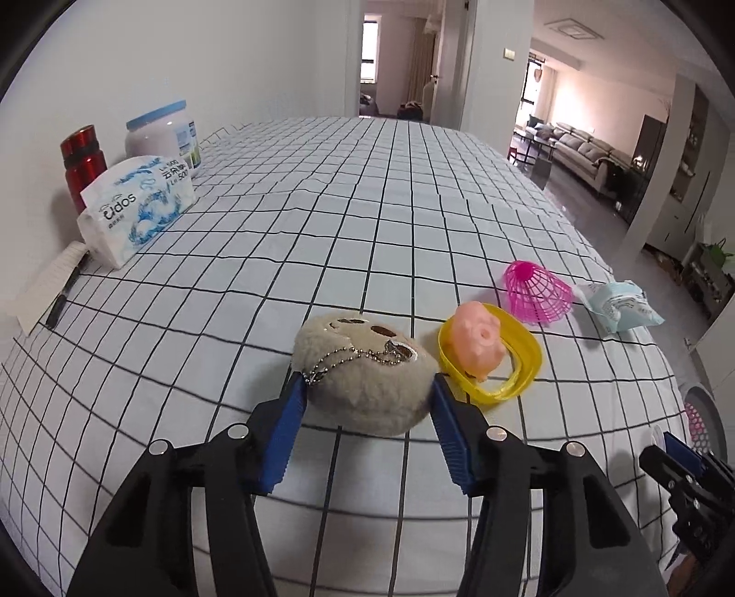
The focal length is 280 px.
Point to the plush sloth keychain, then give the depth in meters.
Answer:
(362, 369), 0.114 meters

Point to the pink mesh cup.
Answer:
(540,294)

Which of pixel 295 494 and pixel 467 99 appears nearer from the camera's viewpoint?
pixel 295 494

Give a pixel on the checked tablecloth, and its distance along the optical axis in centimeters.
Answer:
(275, 256), 25.3 centimeters

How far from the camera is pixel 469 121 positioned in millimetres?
1640

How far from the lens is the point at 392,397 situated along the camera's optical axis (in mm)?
109

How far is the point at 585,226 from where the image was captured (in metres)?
2.157

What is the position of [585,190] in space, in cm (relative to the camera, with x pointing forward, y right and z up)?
(309.0, 333.3, 179.3)

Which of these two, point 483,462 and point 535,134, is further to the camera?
point 535,134

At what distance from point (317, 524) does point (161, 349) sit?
0.166 m

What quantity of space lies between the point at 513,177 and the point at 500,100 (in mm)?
1688

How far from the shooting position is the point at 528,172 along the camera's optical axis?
3.054 m

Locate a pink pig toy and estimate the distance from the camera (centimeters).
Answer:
(475,337), 16.3 centimeters

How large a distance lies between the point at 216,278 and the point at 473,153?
642mm

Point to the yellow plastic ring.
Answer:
(519,362)

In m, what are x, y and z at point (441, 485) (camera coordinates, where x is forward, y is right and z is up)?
(0.129, 0.040, -0.098)

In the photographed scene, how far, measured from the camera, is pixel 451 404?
9.2cm

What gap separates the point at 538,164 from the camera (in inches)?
120.25

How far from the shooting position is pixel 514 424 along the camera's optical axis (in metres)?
0.154

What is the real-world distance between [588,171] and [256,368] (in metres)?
4.960

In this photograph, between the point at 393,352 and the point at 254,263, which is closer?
the point at 393,352

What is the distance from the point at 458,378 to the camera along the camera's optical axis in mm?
165

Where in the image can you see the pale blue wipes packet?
(619, 305)
